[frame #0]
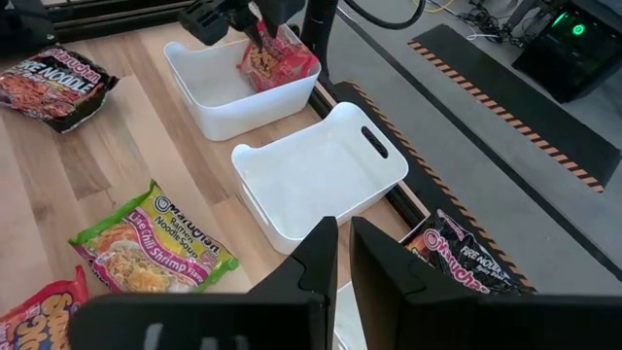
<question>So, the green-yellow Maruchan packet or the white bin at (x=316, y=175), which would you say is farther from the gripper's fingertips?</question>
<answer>the white bin</answer>
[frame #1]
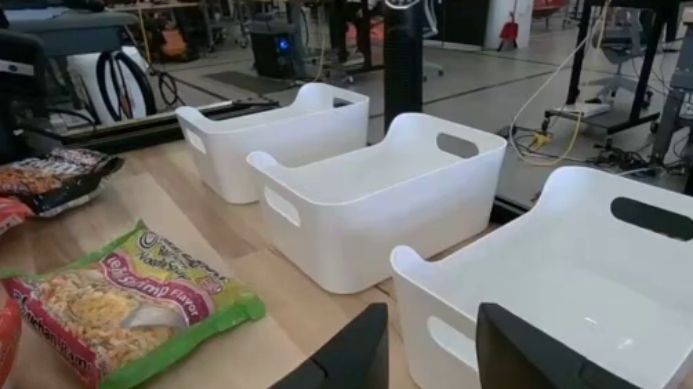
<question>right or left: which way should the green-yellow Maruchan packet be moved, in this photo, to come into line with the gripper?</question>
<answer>right</answer>
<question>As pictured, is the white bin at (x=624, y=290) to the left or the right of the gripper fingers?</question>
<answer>right</answer>
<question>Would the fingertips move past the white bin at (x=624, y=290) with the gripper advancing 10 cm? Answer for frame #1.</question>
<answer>no</answer>
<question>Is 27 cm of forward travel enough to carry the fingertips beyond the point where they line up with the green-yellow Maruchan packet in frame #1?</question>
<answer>yes</answer>
